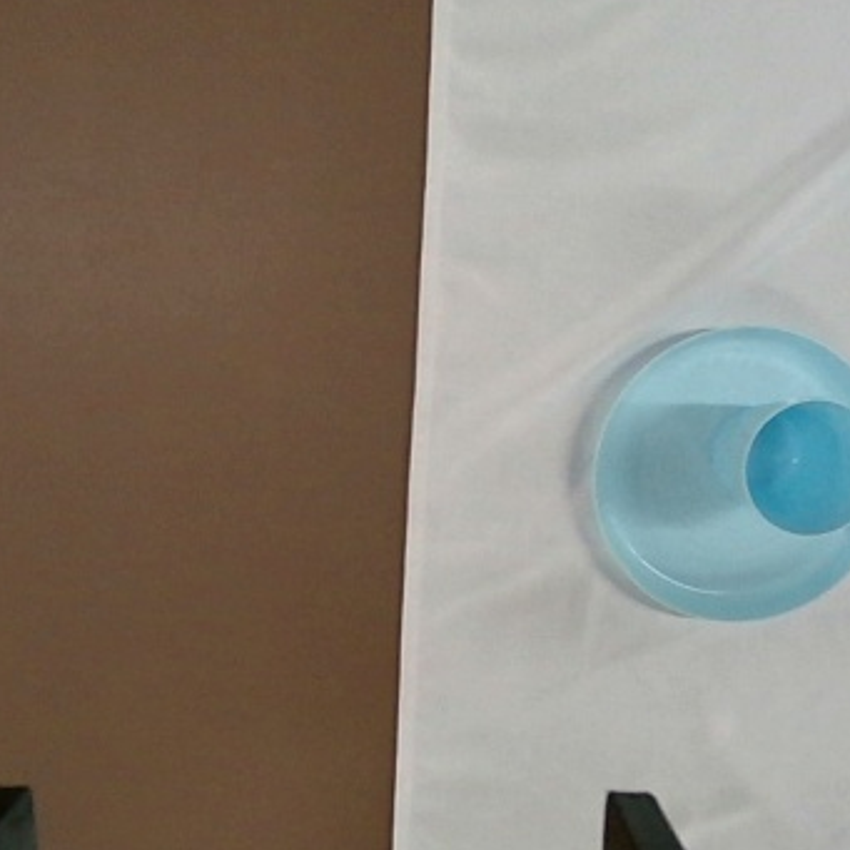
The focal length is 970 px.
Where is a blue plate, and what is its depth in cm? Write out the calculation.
Position in the image: (724, 564)
Edges: (742, 330), (742, 619)
Size in the image = 619 - 330 = 289 px
Real size ≈ 18.3 cm
Distance = focal length × real size / size in the image = 970 × 18.3 / 289 = 61.4 cm
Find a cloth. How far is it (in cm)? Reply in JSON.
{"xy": [816, 108], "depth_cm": 57.1}
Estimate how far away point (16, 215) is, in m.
0.59
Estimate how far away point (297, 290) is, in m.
0.59
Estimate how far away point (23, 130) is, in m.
0.58
